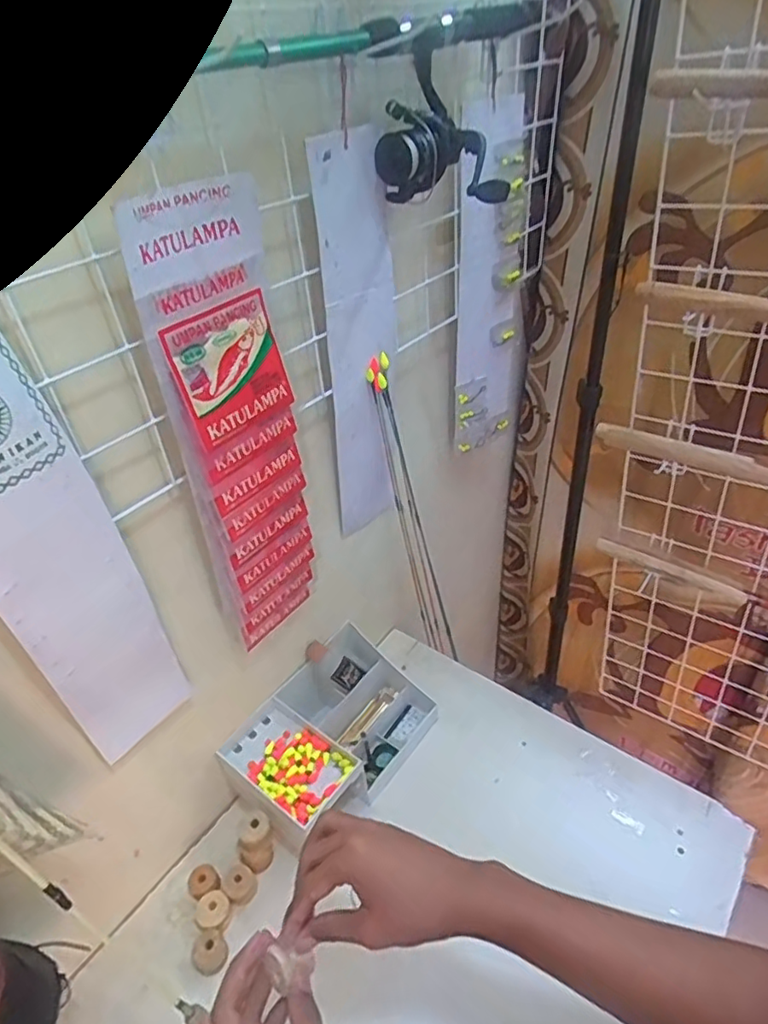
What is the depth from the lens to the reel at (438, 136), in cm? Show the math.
Opposite edges: (415, 49), (500, 204)
True span across the view ≈ 15.4 cm
Span in pixels = √((500 - 415)² + (204 - 49)²) = 177 px
Focal length ≈ 600 px
Distance = focal length · true span / span in pixels = 600 · 15.4 / 177 = 52.2 cm
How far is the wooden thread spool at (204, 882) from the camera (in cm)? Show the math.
Opposite edges: (187, 890), (218, 873)
True span across the view ≈ 3.8 cm
Span in pixels = √((218 - 187)² + (890 - 873)²) = 35 px
Distance = focal length · true span / span in pixels = 600 · 3.8 / 35 = 65.1 cm
